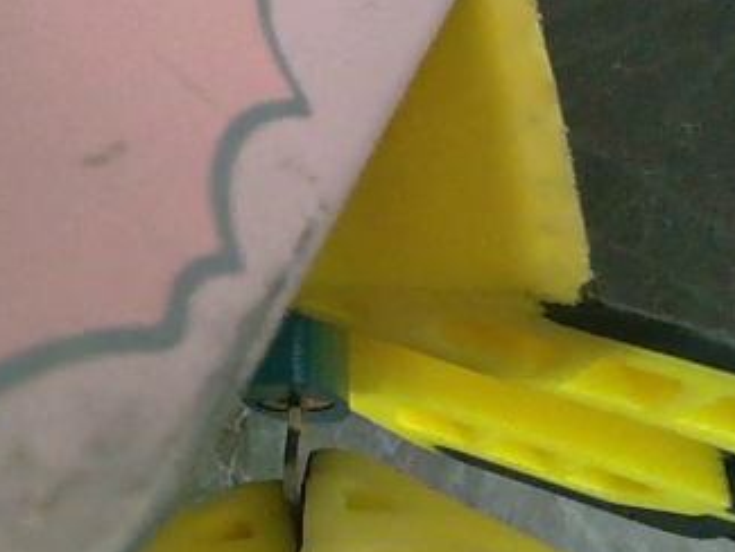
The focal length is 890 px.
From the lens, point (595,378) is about 8.4 centimetres away.
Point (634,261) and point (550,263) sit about 0.7 centimetres from each other.
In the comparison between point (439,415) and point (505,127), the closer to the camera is point (505,127).
